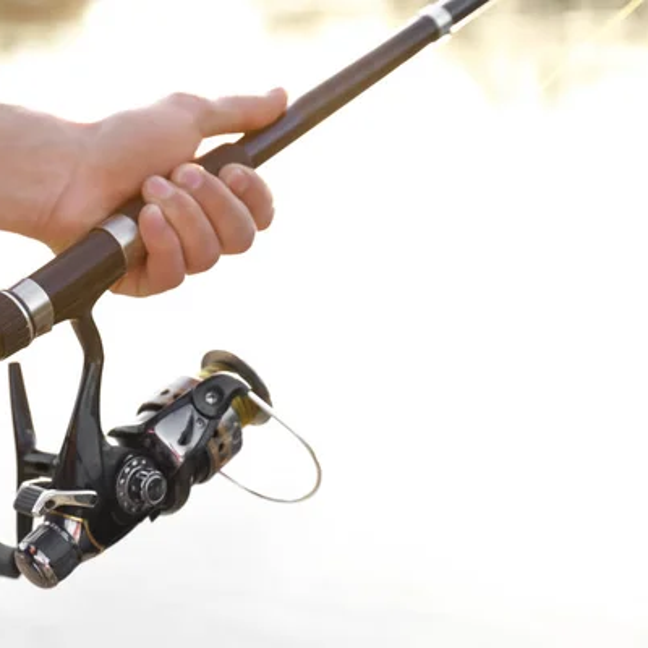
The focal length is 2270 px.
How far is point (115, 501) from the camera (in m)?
1.05
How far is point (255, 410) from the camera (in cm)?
111.2
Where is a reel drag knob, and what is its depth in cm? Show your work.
Pixel: (47, 556)
Edge pixels: (20, 572), (72, 538)
Span in pixels = sqrt((72 - 20)^2 + (572 - 538)^2) = 62 px
Physical span ≈ 2.8 cm
Depth = focal length * physical span / span in pixels = 2270 * 2.8 / 62 = 102.5 cm
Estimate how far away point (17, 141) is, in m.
1.20
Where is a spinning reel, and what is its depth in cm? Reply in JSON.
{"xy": [120, 462], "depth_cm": 105.7}
